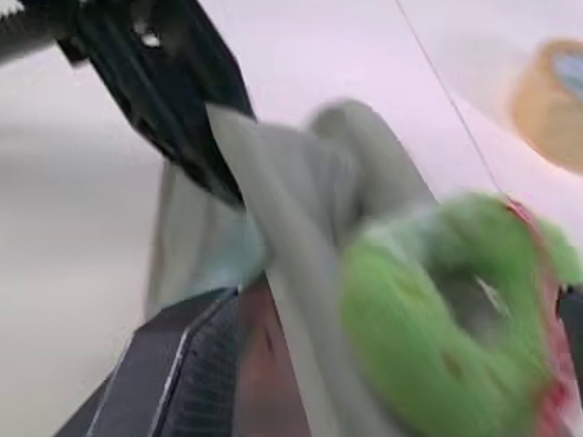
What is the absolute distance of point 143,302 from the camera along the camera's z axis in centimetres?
31.8

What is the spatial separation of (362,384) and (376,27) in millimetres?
454

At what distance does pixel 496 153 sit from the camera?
48.4cm

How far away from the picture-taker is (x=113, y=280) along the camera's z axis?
32.3 centimetres

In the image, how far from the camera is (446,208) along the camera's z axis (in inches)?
6.90

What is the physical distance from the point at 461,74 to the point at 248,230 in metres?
0.40

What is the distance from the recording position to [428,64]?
542mm

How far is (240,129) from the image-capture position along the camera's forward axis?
0.19m

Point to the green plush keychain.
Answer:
(454, 313)

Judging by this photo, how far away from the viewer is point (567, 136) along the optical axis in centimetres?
46.8

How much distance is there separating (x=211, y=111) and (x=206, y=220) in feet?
0.12

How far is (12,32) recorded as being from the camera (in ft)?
0.66

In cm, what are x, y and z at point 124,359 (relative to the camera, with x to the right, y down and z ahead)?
(-1.9, 1.6, 7.6)

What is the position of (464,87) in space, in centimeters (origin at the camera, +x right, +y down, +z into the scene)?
(14.0, -10.5, 53.1)
